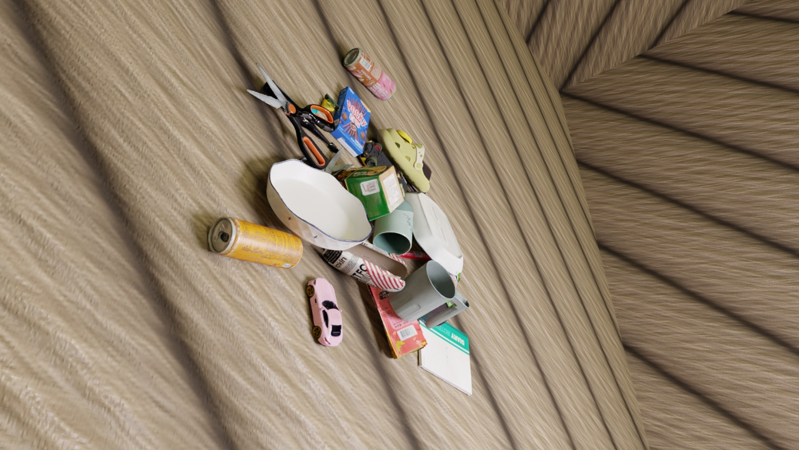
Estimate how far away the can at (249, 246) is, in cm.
88.3
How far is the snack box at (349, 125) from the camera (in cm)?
128.8
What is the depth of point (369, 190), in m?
1.094
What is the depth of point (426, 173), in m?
1.474
